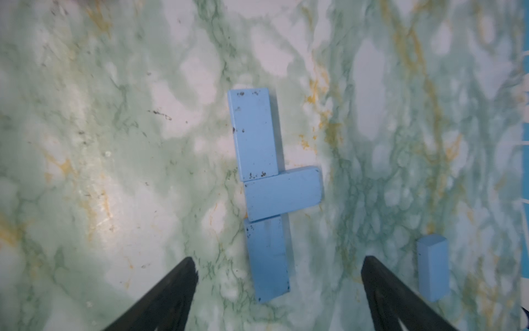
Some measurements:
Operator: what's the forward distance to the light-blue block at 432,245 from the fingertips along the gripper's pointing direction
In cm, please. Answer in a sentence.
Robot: Moving straight along its axis, the tool tip reaches the level of the light-blue block at 432,245 after 8 cm.
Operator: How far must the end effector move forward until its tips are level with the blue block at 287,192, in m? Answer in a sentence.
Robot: Ignoring sideways offset, the blue block at 287,192 is ahead of the fingertips along the tool axis by 0.05 m.
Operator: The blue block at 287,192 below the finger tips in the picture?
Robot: No.
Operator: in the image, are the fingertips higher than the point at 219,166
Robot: No.
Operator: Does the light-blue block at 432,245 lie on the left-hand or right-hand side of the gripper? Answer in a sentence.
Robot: Relative to the gripper, the light-blue block at 432,245 is on the right.
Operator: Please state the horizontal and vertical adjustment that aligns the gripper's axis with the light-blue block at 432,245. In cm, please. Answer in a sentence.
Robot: The alignment correction needed for the light-blue block at 432,245 in the end effector's frame is 17 cm right and 7 cm down.
